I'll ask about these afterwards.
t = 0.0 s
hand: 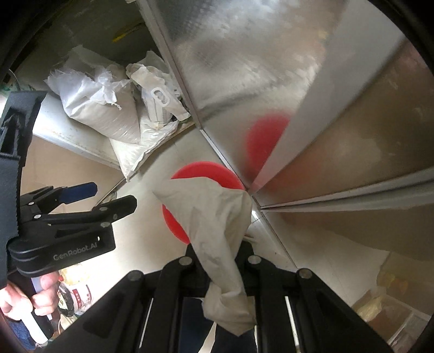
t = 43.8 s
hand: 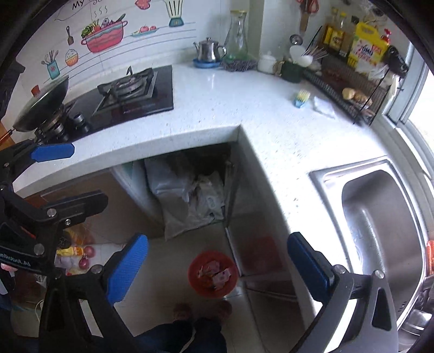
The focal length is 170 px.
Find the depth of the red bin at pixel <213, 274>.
79.6cm.
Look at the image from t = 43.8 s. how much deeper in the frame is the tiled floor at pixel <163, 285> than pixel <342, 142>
47.6cm.
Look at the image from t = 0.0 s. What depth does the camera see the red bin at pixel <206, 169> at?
45.2cm.
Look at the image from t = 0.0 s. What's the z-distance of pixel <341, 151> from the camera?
7.4cm.
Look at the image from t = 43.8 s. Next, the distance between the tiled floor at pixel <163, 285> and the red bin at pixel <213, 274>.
31.5cm.
